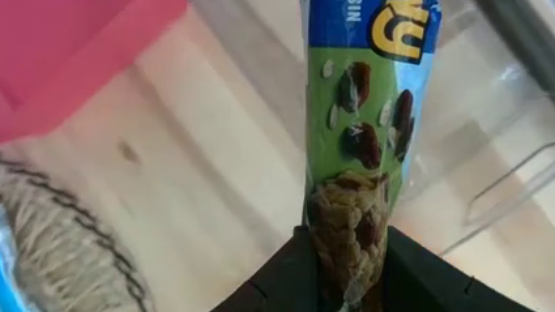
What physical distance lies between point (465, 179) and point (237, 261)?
0.602 ft

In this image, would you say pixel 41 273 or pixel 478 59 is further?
pixel 41 273

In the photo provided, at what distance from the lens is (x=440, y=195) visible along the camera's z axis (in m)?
0.305

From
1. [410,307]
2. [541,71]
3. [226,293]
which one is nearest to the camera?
[410,307]

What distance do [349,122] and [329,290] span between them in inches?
1.40

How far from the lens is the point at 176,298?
0.335 m

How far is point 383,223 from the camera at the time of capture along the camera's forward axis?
3.38 inches

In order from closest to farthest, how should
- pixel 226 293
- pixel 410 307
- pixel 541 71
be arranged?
pixel 410 307 → pixel 541 71 → pixel 226 293

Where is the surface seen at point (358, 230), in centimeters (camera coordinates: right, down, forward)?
(1.6, 1.5, 8.4)

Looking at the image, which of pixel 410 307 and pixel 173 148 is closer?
pixel 410 307

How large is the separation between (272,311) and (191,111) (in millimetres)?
282

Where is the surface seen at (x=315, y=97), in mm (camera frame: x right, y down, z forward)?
(8, -12, 85)

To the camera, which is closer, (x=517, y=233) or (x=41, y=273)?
(x=517, y=233)

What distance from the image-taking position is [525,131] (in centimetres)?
29.5

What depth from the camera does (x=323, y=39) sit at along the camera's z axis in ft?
0.269

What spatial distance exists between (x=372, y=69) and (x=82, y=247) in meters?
0.325

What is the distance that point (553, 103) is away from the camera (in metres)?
0.292

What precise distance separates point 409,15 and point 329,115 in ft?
0.077

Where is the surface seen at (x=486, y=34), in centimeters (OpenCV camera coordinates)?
(15.1, -8.8, 29.8)

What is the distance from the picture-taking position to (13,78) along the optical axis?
13.84 inches

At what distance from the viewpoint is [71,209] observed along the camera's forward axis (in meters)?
0.343

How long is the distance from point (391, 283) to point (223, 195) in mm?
249

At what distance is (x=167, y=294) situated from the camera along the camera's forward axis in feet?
1.102
